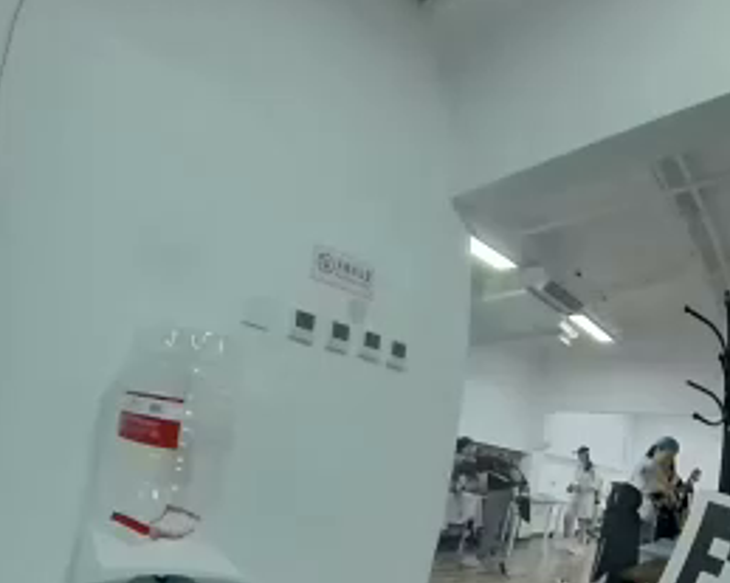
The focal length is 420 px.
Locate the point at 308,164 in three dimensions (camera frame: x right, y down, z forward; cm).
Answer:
(-17.2, -43.3, 148.9)

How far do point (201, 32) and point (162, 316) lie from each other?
1.02 metres

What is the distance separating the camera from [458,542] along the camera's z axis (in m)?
4.81

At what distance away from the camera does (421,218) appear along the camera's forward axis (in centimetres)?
186.0

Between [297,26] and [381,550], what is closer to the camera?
[381,550]

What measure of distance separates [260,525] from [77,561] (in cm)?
52.4

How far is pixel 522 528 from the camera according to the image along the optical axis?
5.53 m

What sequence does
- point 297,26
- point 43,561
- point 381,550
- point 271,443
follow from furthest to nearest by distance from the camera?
point 297,26, point 381,550, point 271,443, point 43,561

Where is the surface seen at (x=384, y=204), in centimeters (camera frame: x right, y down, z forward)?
(8.0, -32.7, 171.8)

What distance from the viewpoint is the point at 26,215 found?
80.6 cm

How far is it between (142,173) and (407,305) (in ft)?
3.40

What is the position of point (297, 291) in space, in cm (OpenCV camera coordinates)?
(-20.0, -0.3, 132.8)

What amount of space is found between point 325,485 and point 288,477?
0.15 meters

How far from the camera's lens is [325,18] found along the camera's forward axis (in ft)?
5.95

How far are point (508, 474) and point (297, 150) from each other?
5267 mm

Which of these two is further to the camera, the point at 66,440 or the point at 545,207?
the point at 545,207

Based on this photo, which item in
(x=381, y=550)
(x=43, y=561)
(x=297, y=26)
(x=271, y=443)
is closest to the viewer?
(x=43, y=561)

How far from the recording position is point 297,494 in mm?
1181

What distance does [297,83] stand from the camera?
61.63 inches

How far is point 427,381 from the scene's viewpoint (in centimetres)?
168.5

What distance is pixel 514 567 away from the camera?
16.599 feet

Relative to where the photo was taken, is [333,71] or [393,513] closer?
[393,513]

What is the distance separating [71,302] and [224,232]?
48.6 cm
